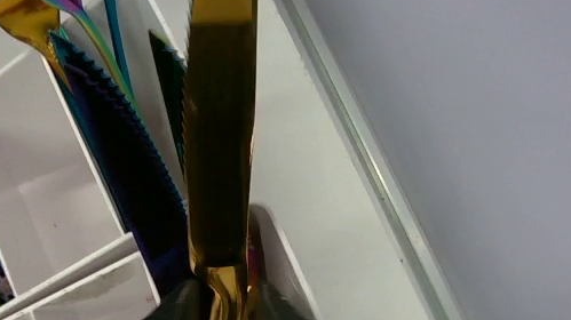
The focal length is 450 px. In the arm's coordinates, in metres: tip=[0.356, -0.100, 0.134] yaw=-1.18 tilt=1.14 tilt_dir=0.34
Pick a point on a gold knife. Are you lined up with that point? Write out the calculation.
Gold knife: at (220, 127)
Spot straight below the gripper: (225, 290)
Offset right in the image ≈ -0.006 m
Offset up in the image ≈ 0.031 m
Image right, in the arm's axes = (cos(yaw), sin(yaw)) = (cos(-1.18), sin(-1.18)) = (0.381, -0.925)
Image up, in the arm's axes = (-sin(yaw), cos(yaw)) = (0.925, 0.381)
Move = offset right × image right + offset up × image up = -0.006 × (0.381, -0.925) + 0.031 × (0.925, 0.381) = (0.026, 0.017) m
New position = tip + move = (0.356, -0.100) + (0.026, 0.017) = (0.382, -0.083) m
Distance to move = √(0.026² + 0.017²) = 0.031 m
Lined up (within 0.02 m)? 0.031 ≥ 0.02, so no
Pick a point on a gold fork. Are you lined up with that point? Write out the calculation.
Gold fork: at (12, 1)
Spot straight below the gripper: (225, 290)
Offset right in the image ≈ -0.080 m
Offset up in the image ≈ 0.107 m
Image right, in the arm's axes = (cos(yaw), sin(yaw)) = (cos(-1.18), sin(-1.18)) = (0.381, -0.925)
Image up, in the arm's axes = (-sin(yaw), cos(yaw)) = (0.925, 0.381)
Move = offset right × image right + offset up × image up = -0.080 × (0.381, -0.925) + 0.107 × (0.925, 0.381) = (0.068, 0.115) m
New position = tip + move = (0.356, -0.100) + (0.068, 0.115) = (0.424, 0.015) m
Distance to move = √(0.068² + 0.115²) = 0.134 m
Lined up (within 0.02 m)? 0.134 ≥ 0.02, so no
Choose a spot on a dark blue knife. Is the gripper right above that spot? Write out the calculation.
Dark blue knife: at (120, 151)
Spot straight below the gripper: (225, 290)
Offset right in the image ≈ -0.035 m
Offset up in the image ≈ 0.044 m
Image right, in the arm's axes = (cos(yaw), sin(yaw)) = (cos(-1.18), sin(-1.18)) = (0.381, -0.925)
Image up, in the arm's axes = (-sin(yaw), cos(yaw)) = (0.925, 0.381)
Move = offset right × image right + offset up × image up = -0.035 × (0.381, -0.925) + 0.044 × (0.925, 0.381) = (0.027, 0.049) m
New position = tip + move = (0.356, -0.100) + (0.027, 0.049) = (0.383, -0.051) m
Distance to move = √(0.027² + 0.049²) = 0.056 m
Lined up (within 0.02 m)? 0.056 ≥ 0.02, so no
